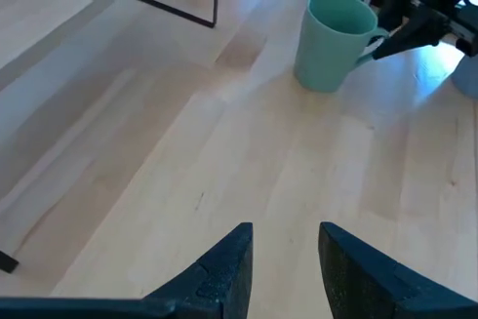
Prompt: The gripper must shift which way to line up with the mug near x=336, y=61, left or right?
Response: Right

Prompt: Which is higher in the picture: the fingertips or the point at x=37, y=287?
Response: The fingertips

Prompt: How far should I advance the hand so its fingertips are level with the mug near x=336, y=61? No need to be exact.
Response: 13 in

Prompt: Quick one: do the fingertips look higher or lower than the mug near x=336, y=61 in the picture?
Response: Lower

